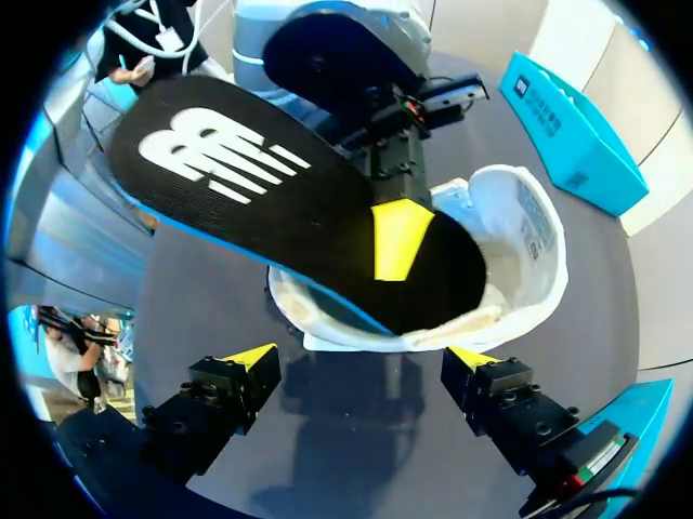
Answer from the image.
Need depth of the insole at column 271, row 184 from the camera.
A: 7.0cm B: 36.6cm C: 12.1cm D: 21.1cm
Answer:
A
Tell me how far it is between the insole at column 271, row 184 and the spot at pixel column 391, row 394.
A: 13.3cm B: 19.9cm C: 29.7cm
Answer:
B
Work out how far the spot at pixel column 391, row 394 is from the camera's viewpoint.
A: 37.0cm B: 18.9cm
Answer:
B
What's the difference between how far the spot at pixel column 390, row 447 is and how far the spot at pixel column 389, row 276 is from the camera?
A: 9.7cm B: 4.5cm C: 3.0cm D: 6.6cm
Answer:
D
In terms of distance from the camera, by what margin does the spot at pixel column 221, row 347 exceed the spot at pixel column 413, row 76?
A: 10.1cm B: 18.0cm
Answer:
A
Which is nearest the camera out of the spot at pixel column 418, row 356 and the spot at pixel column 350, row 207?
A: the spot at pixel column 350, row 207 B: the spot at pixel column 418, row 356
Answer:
A
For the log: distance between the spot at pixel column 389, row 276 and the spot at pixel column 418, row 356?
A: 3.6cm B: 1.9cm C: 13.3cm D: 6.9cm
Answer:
C
